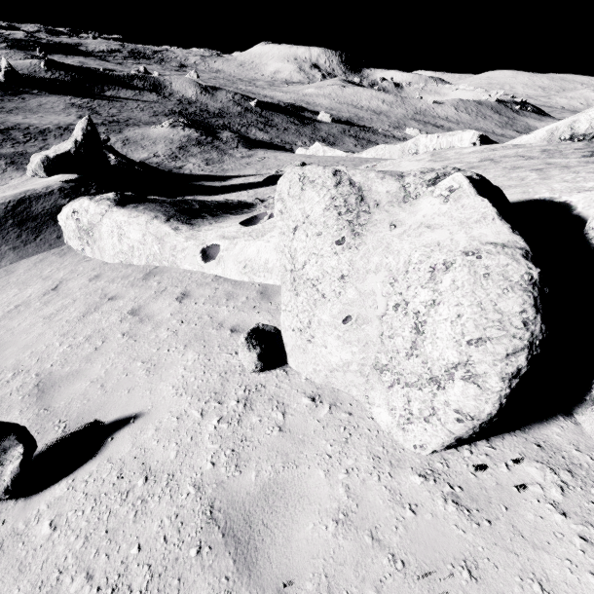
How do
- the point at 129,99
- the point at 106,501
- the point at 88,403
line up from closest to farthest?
the point at 106,501, the point at 88,403, the point at 129,99

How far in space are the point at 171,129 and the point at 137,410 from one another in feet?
186

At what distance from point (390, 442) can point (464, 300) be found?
4.96 ft

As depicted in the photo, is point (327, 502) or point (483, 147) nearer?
point (327, 502)

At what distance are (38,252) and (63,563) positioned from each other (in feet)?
45.0

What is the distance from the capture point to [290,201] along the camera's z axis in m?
3.56

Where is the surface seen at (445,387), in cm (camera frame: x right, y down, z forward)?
(120, 72, 250)

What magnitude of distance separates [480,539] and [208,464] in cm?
239

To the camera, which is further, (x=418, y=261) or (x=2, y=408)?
(x=2, y=408)

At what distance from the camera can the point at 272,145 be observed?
200ft

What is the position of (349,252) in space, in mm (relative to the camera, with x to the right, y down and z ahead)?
(526, -447, 3152)

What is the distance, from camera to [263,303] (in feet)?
19.9

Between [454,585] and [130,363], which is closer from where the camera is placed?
[454,585]

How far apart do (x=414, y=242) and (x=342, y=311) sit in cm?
97

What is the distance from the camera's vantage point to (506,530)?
2185mm

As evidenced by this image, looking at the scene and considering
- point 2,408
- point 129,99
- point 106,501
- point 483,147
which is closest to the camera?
point 106,501

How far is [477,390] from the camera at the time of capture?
233cm

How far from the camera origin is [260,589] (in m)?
2.17

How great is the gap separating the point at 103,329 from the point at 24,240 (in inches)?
403

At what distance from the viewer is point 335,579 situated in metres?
2.13

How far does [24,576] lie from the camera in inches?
102

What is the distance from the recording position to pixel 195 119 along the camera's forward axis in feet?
244

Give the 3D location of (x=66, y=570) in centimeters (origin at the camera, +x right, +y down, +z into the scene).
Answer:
(-191, 226, 256)
